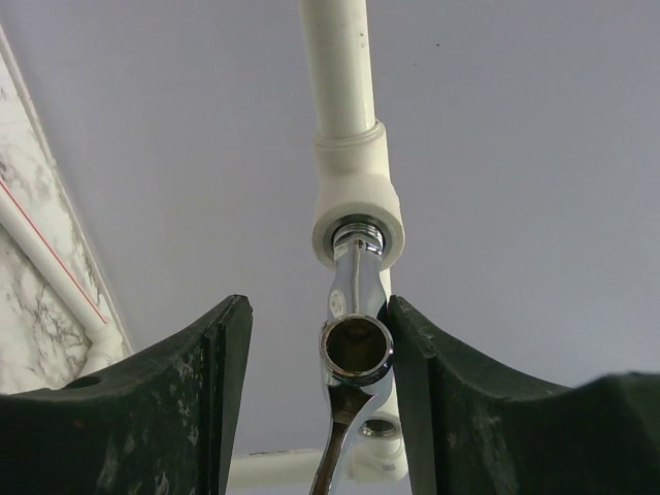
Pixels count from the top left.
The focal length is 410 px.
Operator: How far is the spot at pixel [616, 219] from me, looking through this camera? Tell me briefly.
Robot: It's about 524 mm away.
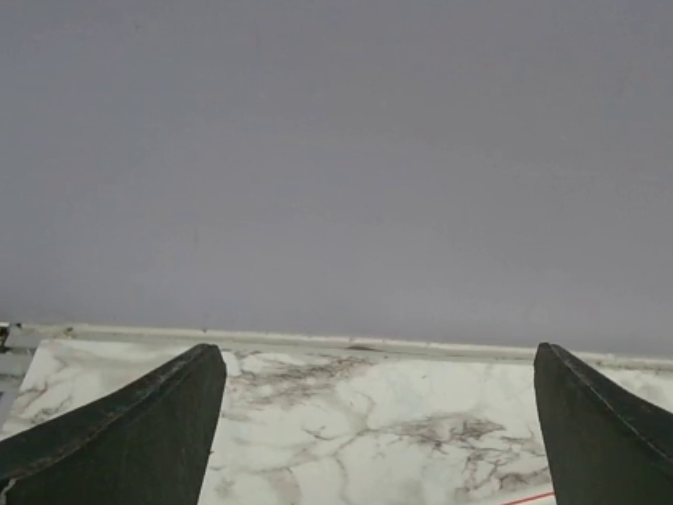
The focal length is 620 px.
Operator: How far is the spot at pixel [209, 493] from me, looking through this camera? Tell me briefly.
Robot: It's about 506 mm away.
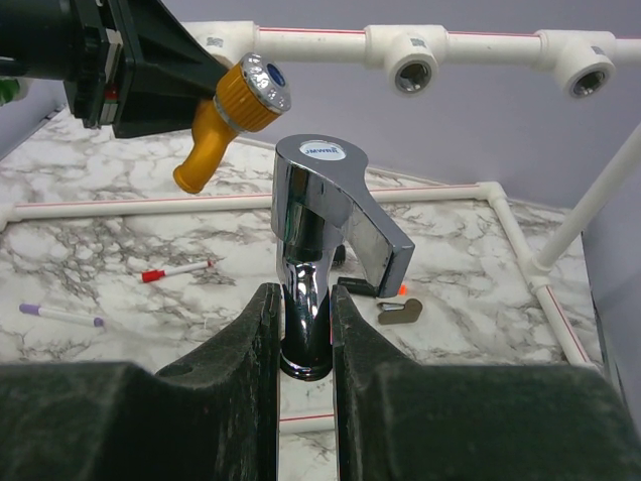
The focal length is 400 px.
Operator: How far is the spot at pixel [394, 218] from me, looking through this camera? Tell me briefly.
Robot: It's about 716 mm away.
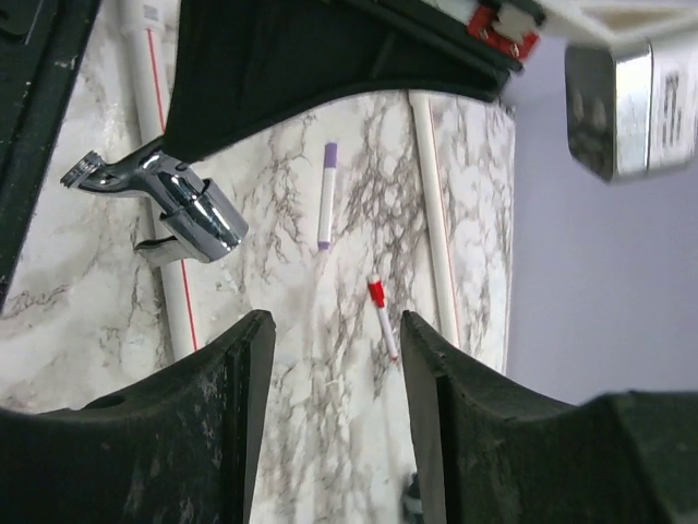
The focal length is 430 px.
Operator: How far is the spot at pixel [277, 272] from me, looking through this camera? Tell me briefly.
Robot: It's about 433 mm away.
